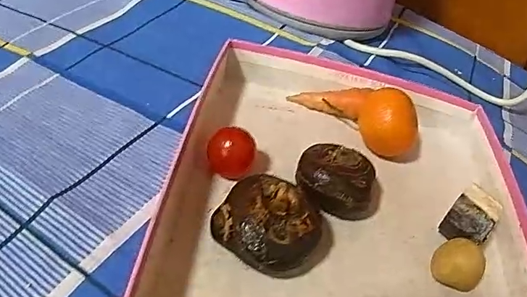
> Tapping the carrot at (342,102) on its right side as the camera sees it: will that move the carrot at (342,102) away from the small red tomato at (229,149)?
no
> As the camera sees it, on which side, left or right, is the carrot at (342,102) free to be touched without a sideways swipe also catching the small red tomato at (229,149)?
right
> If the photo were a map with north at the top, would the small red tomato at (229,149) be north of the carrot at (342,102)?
no
